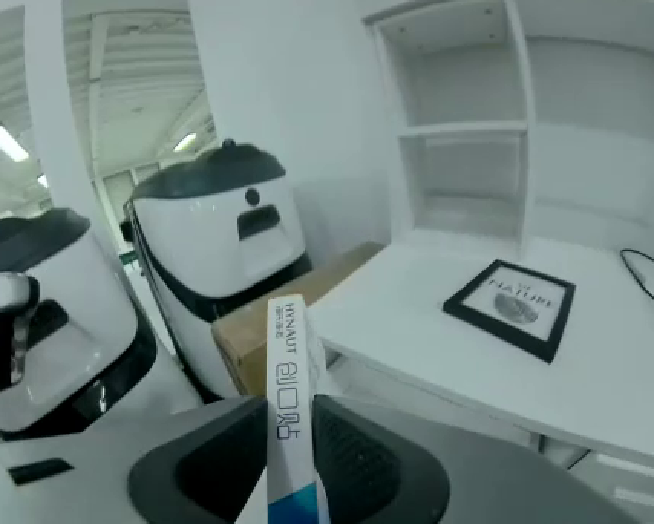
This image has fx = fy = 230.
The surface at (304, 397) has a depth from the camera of ten centimetres.
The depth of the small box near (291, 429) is nine centimetres.
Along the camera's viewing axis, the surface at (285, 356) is eleven centimetres out.
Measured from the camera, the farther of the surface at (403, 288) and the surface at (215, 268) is the surface at (215, 268).
